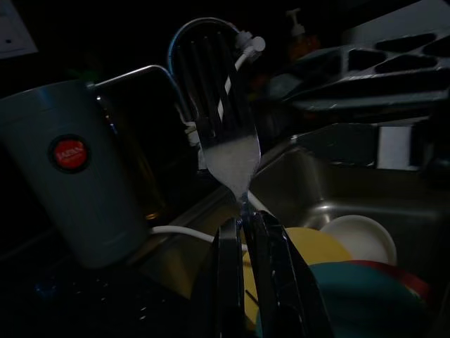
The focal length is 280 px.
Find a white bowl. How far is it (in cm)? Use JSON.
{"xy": [361, 235], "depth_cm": 51.8}
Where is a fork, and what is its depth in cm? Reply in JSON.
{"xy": [228, 139], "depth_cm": 12.8}
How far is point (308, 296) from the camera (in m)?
0.070
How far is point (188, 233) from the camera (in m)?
0.461
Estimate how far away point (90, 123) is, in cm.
35.9
